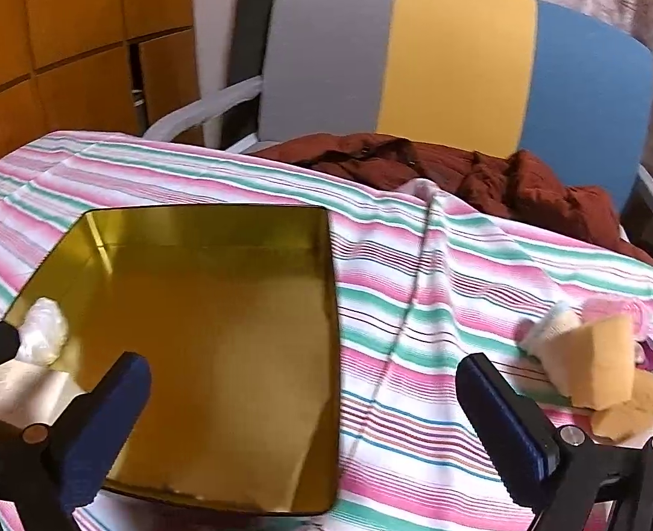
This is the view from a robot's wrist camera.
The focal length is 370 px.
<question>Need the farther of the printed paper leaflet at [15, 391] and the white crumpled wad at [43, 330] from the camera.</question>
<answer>white crumpled wad</answer>
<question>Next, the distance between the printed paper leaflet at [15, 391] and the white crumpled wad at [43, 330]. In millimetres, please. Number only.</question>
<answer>81</answer>
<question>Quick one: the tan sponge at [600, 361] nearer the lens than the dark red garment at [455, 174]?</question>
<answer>yes</answer>
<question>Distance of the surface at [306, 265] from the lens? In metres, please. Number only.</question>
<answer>0.369</answer>
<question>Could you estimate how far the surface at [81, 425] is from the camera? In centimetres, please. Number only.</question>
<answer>6.7</answer>
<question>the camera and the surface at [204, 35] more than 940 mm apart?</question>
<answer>yes</answer>
